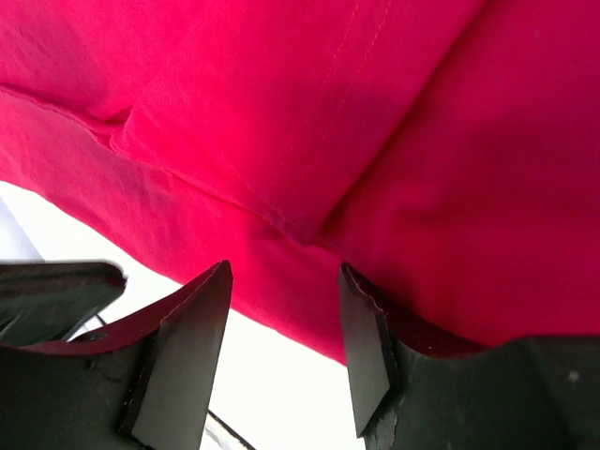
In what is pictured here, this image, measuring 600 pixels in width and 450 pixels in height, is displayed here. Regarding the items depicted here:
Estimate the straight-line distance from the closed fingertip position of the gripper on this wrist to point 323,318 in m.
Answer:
0.034

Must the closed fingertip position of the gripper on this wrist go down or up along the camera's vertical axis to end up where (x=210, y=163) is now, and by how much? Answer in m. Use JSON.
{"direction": "up", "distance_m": 0.044}

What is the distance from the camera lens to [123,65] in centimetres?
17.2

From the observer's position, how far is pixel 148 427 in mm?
71

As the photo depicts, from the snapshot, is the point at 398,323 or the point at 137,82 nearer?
the point at 398,323

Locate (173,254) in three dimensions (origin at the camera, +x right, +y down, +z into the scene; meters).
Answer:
(-0.078, 0.015, 0.225)

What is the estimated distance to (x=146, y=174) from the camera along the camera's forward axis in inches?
8.41

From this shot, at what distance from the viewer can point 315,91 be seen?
0.109 meters

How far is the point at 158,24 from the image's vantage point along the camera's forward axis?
14.2 centimetres

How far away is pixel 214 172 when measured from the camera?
0.489 feet

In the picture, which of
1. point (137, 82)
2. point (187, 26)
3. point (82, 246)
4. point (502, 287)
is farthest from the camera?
point (82, 246)

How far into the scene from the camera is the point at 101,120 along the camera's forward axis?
204mm

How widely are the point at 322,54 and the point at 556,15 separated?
5.4cm

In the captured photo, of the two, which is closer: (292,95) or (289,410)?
(292,95)

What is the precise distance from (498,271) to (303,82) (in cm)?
7.9

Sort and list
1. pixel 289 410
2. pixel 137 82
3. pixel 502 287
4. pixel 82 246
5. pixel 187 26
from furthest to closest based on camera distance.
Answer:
1. pixel 82 246
2. pixel 289 410
3. pixel 137 82
4. pixel 187 26
5. pixel 502 287

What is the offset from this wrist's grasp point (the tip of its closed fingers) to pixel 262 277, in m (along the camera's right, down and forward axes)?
(-0.012, 0.007, 0.031)

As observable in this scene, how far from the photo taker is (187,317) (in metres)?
0.092

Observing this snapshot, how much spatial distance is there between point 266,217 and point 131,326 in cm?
7.4

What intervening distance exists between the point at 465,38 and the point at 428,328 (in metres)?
0.066

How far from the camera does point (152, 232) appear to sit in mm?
235

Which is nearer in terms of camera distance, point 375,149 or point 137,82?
point 375,149

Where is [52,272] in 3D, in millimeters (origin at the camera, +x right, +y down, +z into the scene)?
(-101, 17, 148)

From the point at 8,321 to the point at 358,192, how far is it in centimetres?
14.5

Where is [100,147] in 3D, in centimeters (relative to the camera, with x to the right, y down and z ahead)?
(-12.9, -5.4, 23.6)

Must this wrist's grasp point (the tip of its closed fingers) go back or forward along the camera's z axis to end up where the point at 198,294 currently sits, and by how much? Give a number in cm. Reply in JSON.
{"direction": "back", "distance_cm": 4.5}

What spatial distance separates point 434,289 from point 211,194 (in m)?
0.108
